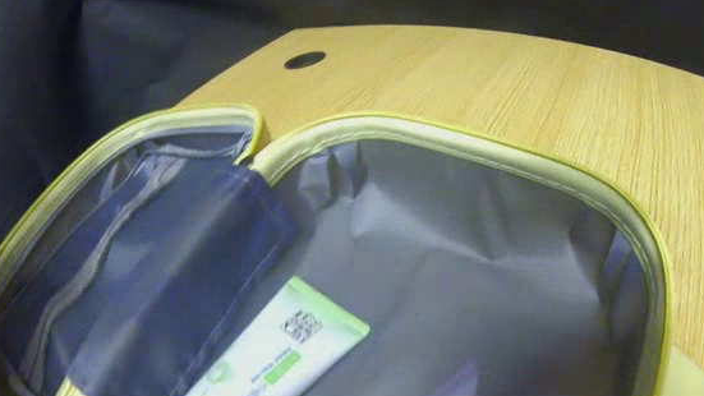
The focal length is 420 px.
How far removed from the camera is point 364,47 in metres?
0.503

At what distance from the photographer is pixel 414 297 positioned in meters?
0.213

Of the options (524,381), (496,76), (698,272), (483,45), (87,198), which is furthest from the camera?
(483,45)

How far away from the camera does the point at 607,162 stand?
0.267 meters

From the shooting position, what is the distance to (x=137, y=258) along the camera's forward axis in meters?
0.244

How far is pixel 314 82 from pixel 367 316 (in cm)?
33.7

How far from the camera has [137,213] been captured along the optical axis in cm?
28.6

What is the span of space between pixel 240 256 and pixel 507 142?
5.90 inches

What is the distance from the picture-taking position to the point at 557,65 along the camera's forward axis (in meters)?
0.384

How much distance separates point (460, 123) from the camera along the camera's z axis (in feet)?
1.104

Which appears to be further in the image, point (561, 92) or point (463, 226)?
point (561, 92)

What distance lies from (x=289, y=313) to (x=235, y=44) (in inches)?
24.98

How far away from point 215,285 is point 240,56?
61.9 cm

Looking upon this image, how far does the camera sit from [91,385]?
0.142 metres

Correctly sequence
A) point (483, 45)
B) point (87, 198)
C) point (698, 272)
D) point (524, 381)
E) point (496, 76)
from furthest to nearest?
point (483, 45) > point (496, 76) > point (87, 198) > point (698, 272) > point (524, 381)

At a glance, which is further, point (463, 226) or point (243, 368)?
point (463, 226)

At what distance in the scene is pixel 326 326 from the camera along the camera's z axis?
20.4 cm

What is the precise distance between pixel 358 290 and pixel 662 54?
1.474 ft

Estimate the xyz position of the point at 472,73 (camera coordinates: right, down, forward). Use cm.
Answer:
(11.5, -15.1, 39.8)

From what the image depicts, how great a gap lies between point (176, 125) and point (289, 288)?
0.636ft

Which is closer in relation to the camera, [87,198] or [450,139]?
[450,139]

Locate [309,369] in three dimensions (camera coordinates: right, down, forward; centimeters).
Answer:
(-2.3, 9.4, 18.5)

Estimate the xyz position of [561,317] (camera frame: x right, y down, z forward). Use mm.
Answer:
(106, 65, 180)
